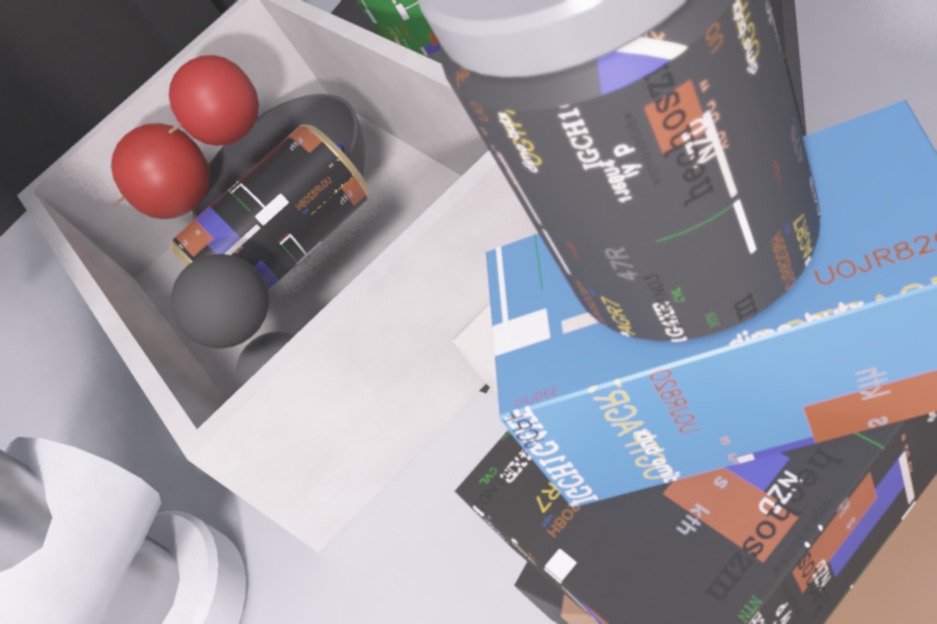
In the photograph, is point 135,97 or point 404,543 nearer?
point 404,543

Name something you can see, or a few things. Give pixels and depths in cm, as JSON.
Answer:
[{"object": "ball", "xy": [220, 300], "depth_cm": 52.4}]

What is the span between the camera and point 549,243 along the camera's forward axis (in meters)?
0.247

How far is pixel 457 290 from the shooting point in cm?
51.5

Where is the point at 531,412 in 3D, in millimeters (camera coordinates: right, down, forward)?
(19, 30, 271)

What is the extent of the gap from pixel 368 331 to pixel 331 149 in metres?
0.155

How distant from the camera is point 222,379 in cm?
67.0

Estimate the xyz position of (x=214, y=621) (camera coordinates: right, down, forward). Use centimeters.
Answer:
(-14.3, 17.4, 51.8)

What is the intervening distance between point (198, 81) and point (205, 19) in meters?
0.209

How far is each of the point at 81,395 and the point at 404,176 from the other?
314mm

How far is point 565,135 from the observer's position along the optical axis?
197 mm

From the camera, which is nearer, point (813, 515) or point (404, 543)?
point (813, 515)

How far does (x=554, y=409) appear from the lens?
27.0cm

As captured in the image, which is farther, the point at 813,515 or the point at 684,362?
the point at 813,515

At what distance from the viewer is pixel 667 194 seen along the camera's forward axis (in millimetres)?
209

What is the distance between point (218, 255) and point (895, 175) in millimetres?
388

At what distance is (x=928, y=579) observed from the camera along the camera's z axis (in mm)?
307

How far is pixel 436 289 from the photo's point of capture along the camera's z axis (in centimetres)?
50.5
